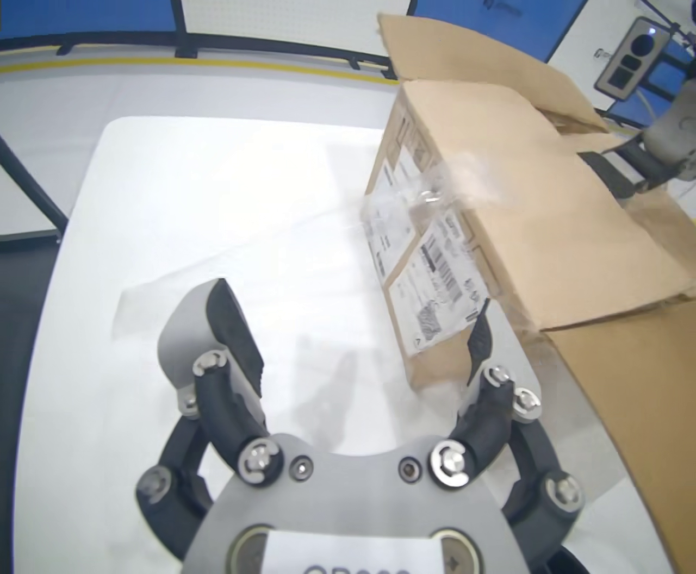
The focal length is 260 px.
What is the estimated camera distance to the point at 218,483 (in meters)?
0.187

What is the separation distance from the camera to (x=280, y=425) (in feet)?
0.709

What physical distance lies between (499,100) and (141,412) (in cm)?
40.8

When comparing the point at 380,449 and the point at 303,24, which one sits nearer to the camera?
the point at 380,449

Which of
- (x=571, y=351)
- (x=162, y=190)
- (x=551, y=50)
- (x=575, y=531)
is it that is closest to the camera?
(x=571, y=351)

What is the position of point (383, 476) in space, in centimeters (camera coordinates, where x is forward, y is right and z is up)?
(6.1, 0.7, -4.6)

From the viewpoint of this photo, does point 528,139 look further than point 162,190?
No

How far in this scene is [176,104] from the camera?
1.317 meters

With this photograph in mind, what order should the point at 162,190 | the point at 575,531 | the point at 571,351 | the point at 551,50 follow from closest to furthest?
the point at 571,351 < the point at 575,531 < the point at 162,190 < the point at 551,50

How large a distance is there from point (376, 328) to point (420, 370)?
0.221 ft

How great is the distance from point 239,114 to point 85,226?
1495mm

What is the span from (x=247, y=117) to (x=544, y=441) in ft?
5.887

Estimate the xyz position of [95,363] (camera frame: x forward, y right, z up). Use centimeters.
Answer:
(20.5, -21.8, -6.4)

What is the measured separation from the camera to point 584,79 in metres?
2.323

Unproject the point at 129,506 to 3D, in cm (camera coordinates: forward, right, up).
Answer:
(16.9, -16.1, -15.7)

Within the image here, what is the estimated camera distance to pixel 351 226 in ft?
1.131

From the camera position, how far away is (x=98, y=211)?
271 millimetres

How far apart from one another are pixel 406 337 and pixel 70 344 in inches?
11.71

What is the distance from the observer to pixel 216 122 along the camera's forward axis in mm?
388

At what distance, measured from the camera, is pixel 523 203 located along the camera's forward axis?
0.165 meters

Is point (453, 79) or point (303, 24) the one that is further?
point (303, 24)

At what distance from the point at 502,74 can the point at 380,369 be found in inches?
13.18

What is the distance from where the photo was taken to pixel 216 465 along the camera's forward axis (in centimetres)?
19.2
